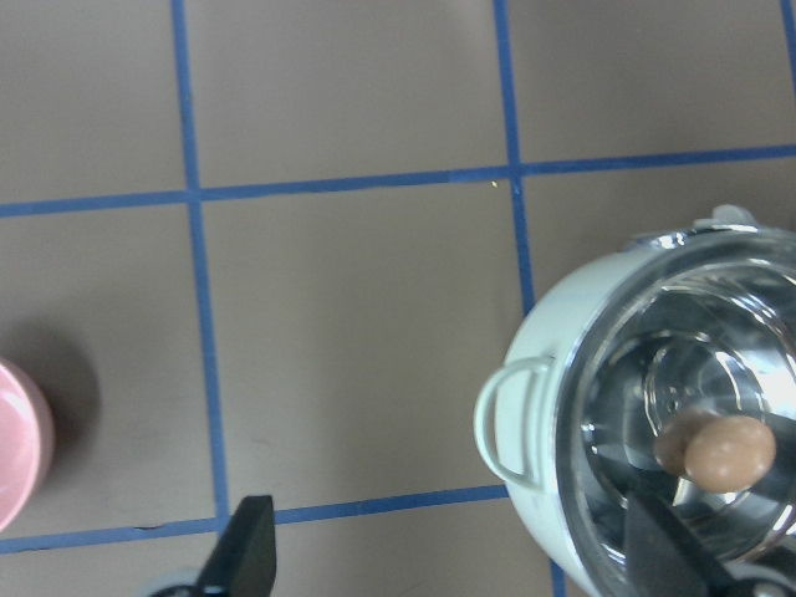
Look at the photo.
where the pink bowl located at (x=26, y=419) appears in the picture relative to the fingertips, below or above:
above
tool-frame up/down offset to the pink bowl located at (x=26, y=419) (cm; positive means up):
-5
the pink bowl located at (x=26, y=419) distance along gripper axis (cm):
24
